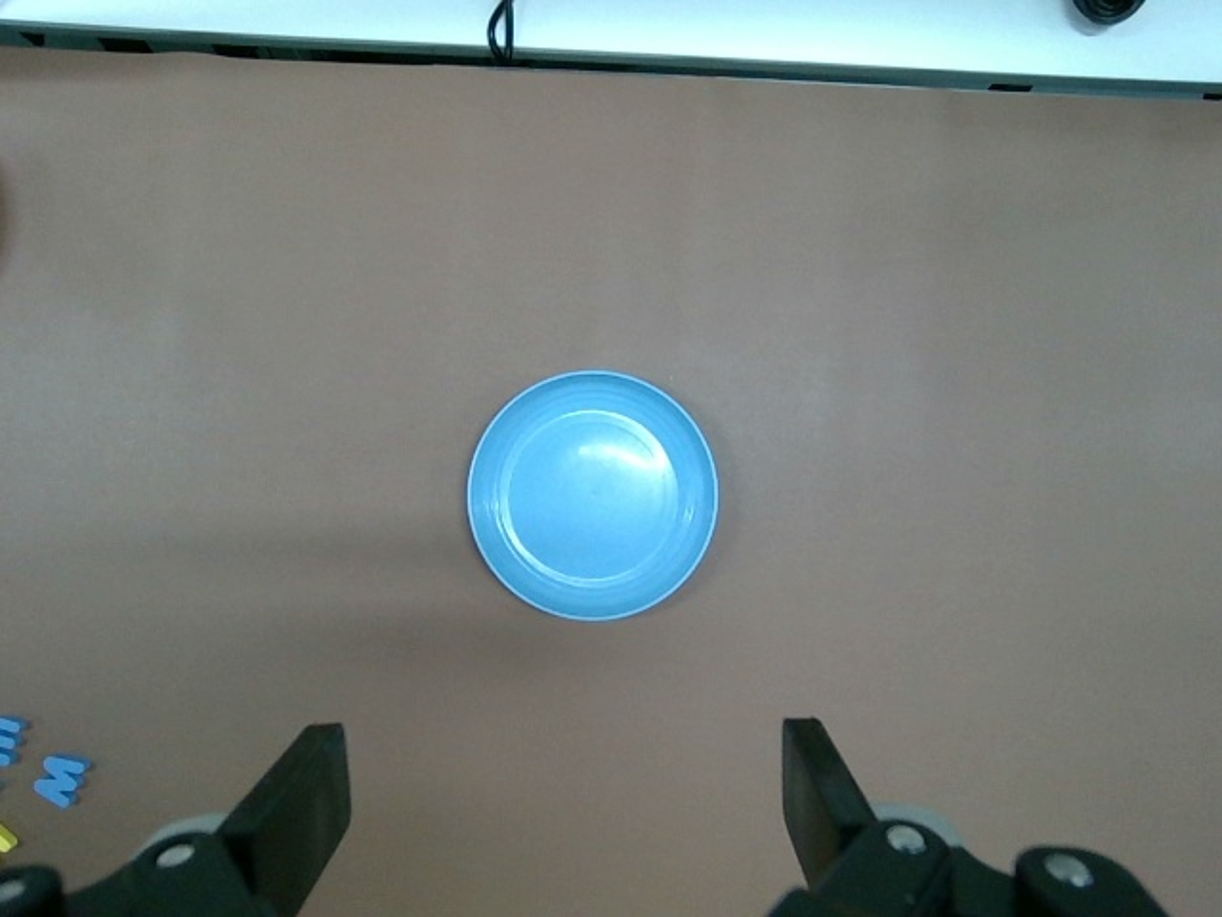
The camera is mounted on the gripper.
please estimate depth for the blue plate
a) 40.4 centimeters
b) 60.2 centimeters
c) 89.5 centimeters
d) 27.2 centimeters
b)
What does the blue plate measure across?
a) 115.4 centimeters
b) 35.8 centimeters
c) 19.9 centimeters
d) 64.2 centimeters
c)
